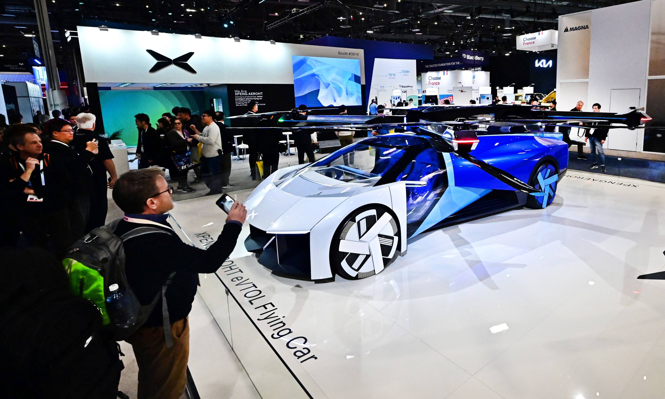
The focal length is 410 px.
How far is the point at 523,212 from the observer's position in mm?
5086

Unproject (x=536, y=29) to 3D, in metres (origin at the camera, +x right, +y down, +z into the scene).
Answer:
(10.15, -8.44, 20.12)

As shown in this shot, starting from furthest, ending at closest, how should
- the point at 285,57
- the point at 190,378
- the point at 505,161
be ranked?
the point at 285,57
the point at 505,161
the point at 190,378

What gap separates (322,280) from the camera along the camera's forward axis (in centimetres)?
337

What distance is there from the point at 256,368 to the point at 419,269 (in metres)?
1.90

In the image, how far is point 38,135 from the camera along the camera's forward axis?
3.40 meters

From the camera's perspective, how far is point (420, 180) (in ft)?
12.6

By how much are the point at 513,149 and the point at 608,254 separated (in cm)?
155

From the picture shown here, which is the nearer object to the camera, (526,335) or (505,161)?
(526,335)

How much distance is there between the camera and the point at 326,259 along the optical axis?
10.3ft

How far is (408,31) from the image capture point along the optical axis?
21.4 m

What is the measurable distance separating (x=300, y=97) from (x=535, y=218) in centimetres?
1000

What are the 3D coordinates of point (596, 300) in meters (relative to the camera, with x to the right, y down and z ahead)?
(1.92, 0.74, 2.95)

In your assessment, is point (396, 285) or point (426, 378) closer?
point (426, 378)

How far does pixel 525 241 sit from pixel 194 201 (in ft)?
15.6

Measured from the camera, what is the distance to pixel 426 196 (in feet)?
12.7

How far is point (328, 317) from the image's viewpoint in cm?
288

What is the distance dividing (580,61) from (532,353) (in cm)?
1181

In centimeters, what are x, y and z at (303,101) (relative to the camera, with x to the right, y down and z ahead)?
(-98, -331, 1363)

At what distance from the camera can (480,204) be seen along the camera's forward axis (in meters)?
4.48

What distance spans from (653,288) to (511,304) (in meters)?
1.16

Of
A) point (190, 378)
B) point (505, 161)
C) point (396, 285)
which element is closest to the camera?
point (190, 378)

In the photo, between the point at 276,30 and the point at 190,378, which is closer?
the point at 190,378
